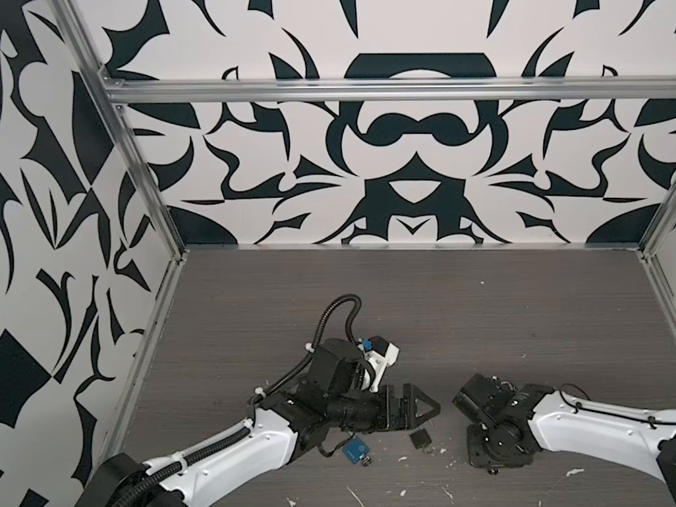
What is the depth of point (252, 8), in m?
0.85
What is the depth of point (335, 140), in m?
1.06
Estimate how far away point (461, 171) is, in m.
1.12
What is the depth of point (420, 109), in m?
1.01
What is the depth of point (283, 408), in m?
0.63
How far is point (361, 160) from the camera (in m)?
1.10
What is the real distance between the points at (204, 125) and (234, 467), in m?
0.77
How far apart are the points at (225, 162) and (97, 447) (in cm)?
63.4
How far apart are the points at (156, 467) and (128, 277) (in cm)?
72.9
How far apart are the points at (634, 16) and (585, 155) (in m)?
0.29
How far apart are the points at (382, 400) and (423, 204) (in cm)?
59.3
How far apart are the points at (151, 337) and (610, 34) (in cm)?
112.0
